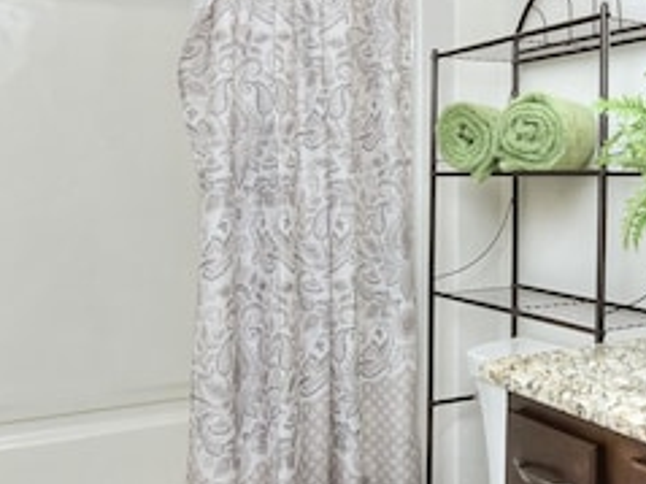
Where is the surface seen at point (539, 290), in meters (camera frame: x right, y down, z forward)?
(0.53, 0.11, 1.82)

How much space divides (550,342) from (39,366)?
4.98 feet

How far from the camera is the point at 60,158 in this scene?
2433mm

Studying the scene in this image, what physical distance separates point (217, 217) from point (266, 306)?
0.77 ft

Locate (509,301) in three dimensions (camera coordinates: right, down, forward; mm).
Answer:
(469, 142, 1878)

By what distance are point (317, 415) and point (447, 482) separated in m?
0.42

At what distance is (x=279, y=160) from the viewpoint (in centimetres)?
177

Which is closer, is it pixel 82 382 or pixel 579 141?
pixel 579 141

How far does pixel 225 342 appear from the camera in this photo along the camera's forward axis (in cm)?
174

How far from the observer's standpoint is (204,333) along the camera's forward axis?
174cm

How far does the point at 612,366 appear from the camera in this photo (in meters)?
1.01

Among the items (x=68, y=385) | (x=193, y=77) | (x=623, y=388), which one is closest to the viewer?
(x=623, y=388)

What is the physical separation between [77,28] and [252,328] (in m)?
1.20

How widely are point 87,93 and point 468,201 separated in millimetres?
1253

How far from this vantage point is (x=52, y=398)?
97.0 inches

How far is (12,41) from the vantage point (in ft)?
7.71

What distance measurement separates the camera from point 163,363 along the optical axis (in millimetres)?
2577

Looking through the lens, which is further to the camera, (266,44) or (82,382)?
(82,382)

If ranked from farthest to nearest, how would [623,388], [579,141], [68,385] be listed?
1. [68,385]
2. [579,141]
3. [623,388]

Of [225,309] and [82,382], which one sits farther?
[82,382]

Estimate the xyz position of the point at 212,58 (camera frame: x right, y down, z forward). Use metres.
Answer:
(-0.24, -0.42, 1.73)

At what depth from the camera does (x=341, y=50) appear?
1792mm

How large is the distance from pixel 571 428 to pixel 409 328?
3.17 ft
